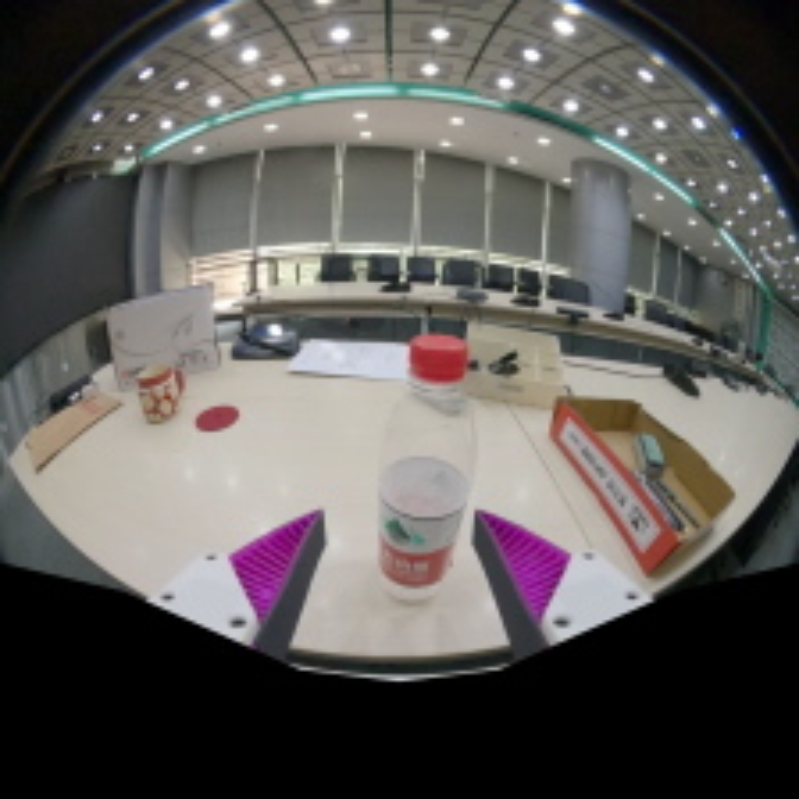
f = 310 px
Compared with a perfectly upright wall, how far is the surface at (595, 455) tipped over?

3°

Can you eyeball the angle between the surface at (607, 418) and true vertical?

2°

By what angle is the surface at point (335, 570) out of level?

0°

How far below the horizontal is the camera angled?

27°

